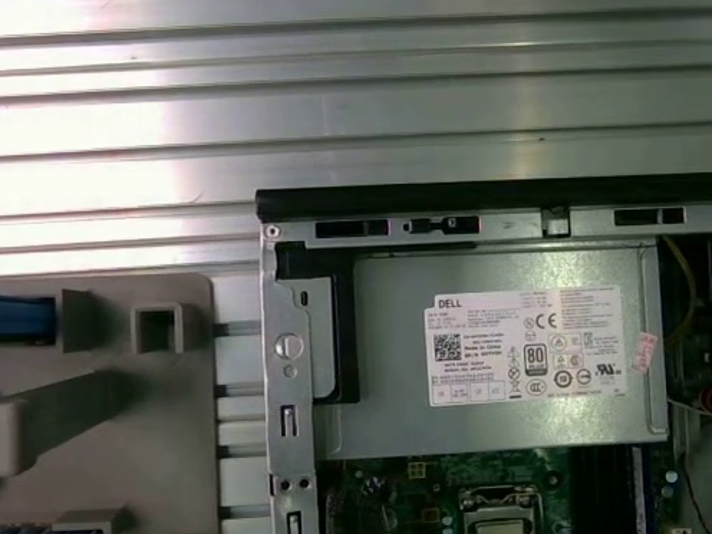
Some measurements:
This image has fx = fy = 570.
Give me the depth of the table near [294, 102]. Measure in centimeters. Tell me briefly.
38.2 cm.
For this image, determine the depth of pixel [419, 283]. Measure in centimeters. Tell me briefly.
The depth is 22.0 cm.
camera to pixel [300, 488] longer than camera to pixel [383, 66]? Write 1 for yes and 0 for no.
0
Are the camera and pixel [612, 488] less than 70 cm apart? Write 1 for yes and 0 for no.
1
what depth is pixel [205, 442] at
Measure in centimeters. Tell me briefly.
Maybe 35.6 cm.
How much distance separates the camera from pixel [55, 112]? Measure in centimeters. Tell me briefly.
That's 36.9 cm.
